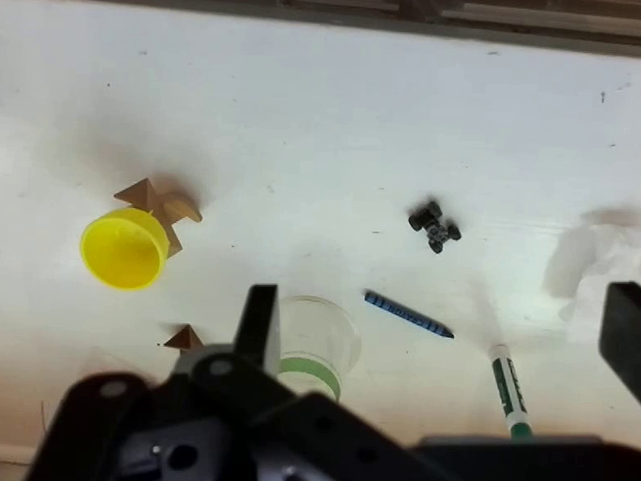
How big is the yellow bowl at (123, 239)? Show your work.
True size ≈ 5.8 cm
Edges: (86, 228), (162, 266)
Size in pixels = √((162 - 86)² + (266 - 228)²) = 85 px
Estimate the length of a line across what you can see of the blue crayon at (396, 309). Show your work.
True size ≈ 8.5 cm
Edges: (365, 294), (453, 336)
Size in pixels = √((453 - 365)² + (336 - 294)²) = 98 px
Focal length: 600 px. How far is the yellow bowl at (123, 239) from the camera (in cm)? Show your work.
Depth = focal length · true size / size in pixels = 600 · 5.8 / 85 = 40.9 cm
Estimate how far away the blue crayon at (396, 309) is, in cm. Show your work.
Depth = focal length · true size / size in pixels = 600 · 8.5 / 98 = 52.0 cm
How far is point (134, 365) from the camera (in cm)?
56.6
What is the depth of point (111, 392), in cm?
10.4
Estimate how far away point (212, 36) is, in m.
0.43
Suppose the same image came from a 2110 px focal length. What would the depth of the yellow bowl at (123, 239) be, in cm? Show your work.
Depth = focal length · true size / size in pixels = 2110 · 5.8 / 85 = 144.0 cm
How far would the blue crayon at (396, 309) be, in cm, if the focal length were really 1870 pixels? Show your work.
Depth = focal length · true size / size in pixels = 1870 · 8.5 / 98 = 162.2 cm
